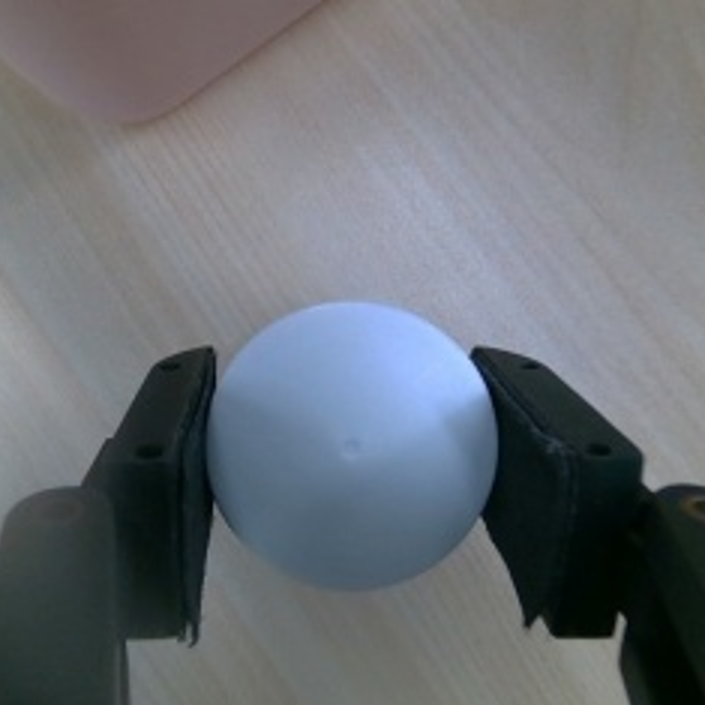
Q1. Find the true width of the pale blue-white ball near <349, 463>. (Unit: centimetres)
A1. 3.9

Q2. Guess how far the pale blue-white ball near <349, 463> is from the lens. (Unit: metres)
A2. 0.084

